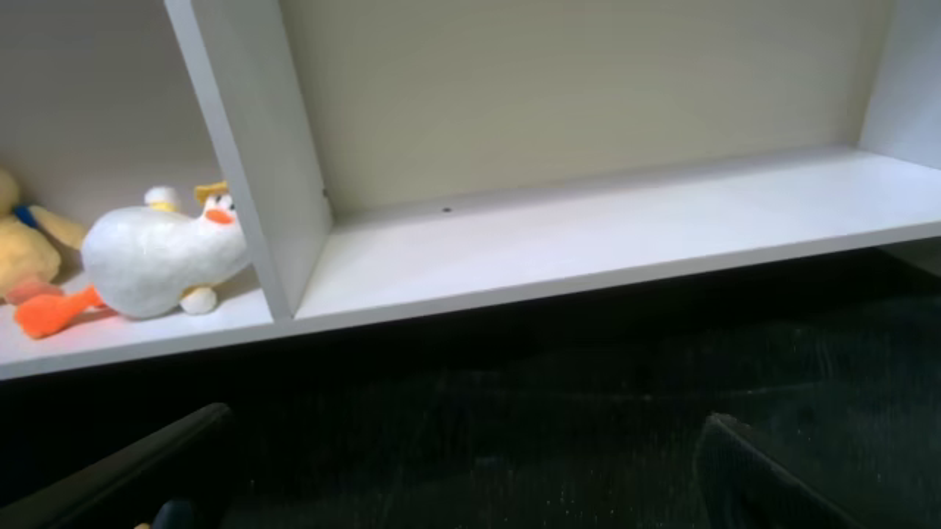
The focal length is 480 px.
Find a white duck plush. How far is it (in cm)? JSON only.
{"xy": [162, 254], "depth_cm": 29.8}
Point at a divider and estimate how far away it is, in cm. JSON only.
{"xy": [230, 30], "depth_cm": 26.4}
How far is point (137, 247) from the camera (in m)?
0.295
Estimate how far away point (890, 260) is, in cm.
45.9
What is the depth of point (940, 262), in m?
0.432
